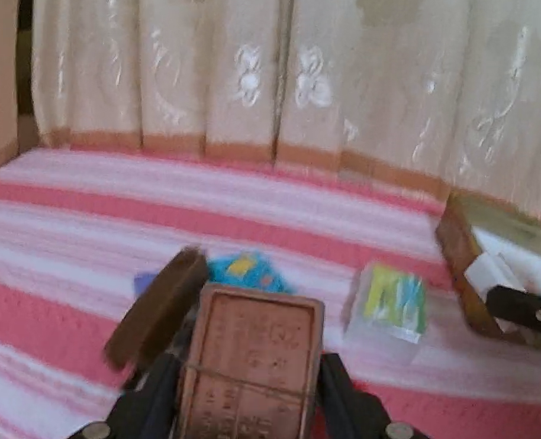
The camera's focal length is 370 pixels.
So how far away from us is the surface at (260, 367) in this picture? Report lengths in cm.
roughly 10.4 centimeters

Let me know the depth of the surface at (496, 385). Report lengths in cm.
roughly 20.4 centimeters

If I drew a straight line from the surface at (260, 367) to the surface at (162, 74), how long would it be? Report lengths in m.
roughly 0.447 meters

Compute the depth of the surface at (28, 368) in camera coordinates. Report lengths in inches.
roughly 6.4 inches

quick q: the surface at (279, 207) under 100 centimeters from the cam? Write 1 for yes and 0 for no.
1

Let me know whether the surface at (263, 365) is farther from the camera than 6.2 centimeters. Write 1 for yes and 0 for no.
1

